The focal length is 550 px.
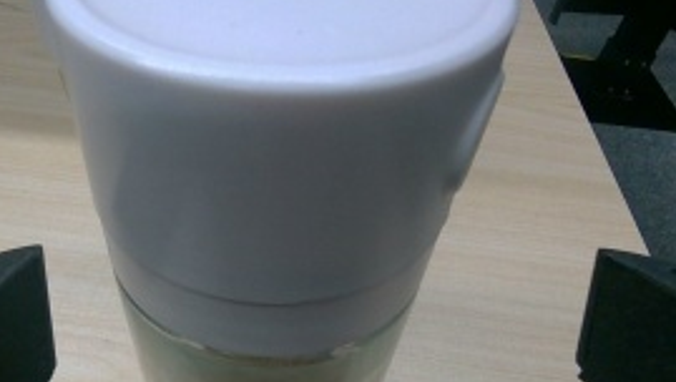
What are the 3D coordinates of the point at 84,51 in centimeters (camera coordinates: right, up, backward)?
(-2.9, 1.6, -6.1)

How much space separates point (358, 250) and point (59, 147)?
0.213 m

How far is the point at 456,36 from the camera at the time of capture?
68 mm

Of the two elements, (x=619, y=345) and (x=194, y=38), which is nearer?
(x=194, y=38)

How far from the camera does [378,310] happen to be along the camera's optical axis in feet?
0.294

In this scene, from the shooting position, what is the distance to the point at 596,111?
1511mm

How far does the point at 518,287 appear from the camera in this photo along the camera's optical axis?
0.219 metres

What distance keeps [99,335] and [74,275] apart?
30 millimetres

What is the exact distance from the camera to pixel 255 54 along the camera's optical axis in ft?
0.199

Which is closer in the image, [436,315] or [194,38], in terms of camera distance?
[194,38]

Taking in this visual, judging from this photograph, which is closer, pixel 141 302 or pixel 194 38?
pixel 194 38

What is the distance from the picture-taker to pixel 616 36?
1466 mm

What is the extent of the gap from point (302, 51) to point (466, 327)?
16.1 centimetres

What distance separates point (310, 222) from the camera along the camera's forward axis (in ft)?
0.228

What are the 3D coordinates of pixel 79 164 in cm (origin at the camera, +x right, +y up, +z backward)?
(-11.6, 1.2, -23.3)

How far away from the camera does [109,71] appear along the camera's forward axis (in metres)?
0.060

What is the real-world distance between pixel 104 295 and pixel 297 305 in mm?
133

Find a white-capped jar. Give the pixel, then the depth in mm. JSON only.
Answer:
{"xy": [272, 199], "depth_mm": 66}
